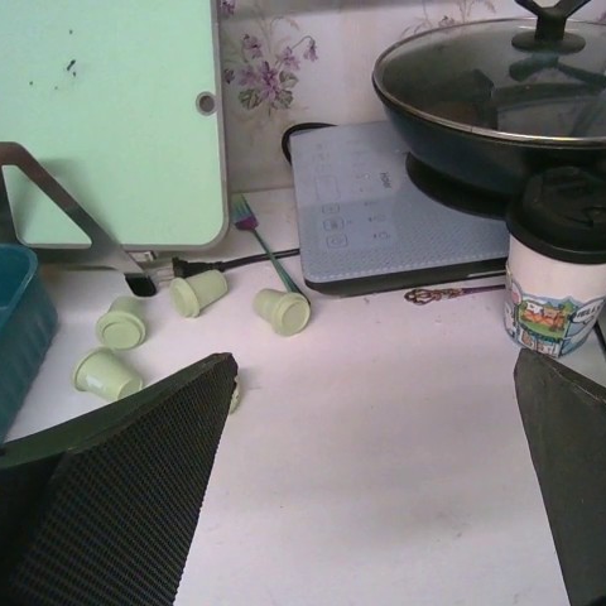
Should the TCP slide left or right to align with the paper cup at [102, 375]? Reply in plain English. In the photo, the paper cup at [102, 375] is found to the left of the gripper.
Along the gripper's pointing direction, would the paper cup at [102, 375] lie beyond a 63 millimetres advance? Yes
